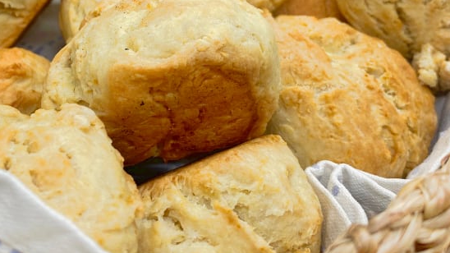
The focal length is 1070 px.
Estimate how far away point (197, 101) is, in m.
0.352
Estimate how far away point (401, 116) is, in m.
0.396
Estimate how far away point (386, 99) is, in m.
0.395
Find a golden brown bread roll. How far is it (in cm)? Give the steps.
Position in the image: (171, 69)
Edge pixels: (49, 71), (277, 67)
Apparent size = √((277 − 49)² + (71 − 67)²) = 228 px
Actual size ≈ 7.5 cm
Depth = focal length × actual size ÷ apparent size = 1070 × 7.5 ÷ 228 = 35.2 cm
